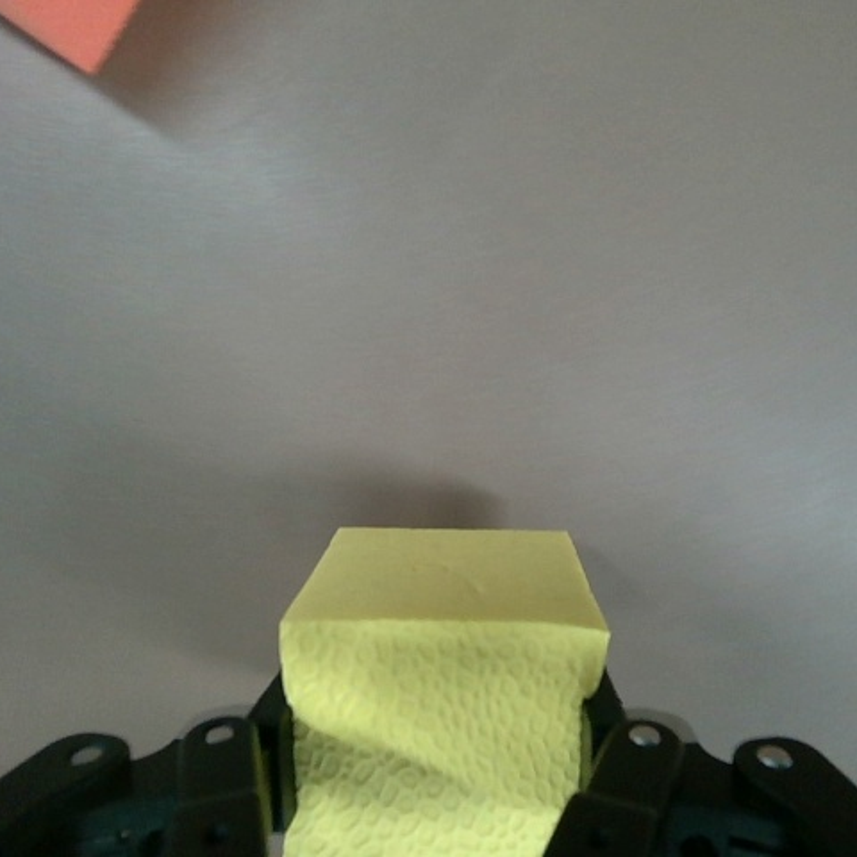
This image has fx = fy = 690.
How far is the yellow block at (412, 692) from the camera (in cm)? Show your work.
Physical size ≈ 5.7 cm
Edge pixels: (286, 692), (590, 692)
Size in pixels = 590 - 286 = 304 px
Distance = focal length * physical size / size in pixels = 690 * 5.7 / 304 = 12.9 cm
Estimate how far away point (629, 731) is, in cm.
11.6
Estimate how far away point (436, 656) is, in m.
0.131
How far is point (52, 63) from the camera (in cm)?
18.7
